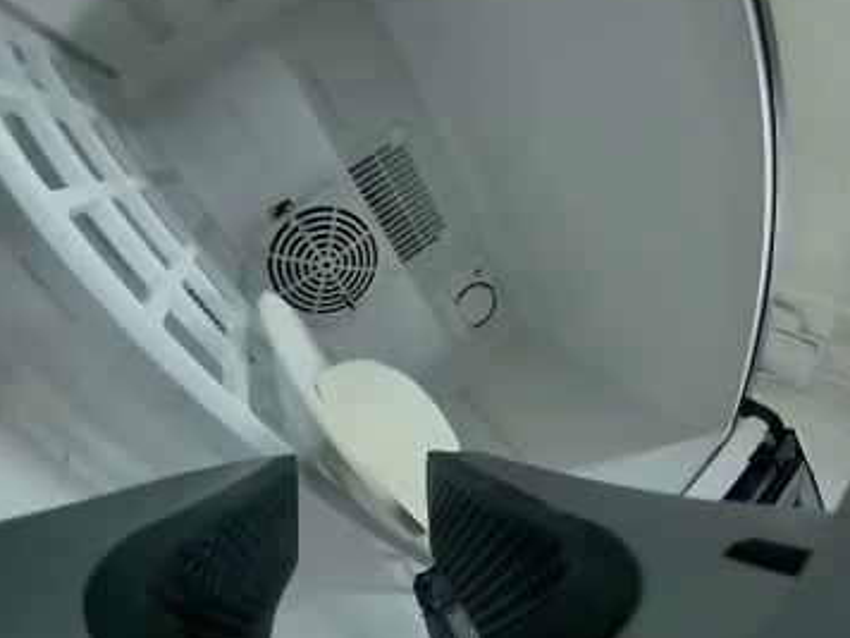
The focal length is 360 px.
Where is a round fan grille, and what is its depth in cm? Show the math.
Position in the image: (323, 259)
Opposite edges: (266, 259), (378, 259)
Span in the image = 378 - 266 = 112 px
Physical span: about 7.9 cm
Distance = focal length * physical span / span in the image = 360 * 7.9 / 112 = 25.4 cm
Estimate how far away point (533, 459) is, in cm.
22.5
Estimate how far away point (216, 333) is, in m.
0.107
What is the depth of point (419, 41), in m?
0.208
